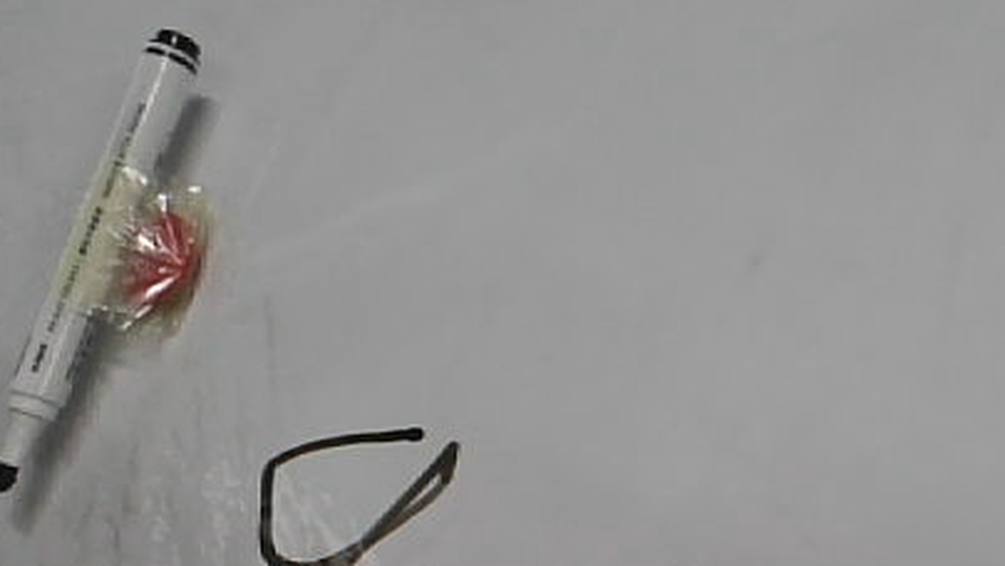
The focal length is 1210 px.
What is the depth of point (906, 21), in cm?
30.0
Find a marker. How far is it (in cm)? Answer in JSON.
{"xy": [150, 112], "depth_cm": 36.4}
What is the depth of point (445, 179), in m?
0.34
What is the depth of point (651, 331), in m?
0.30
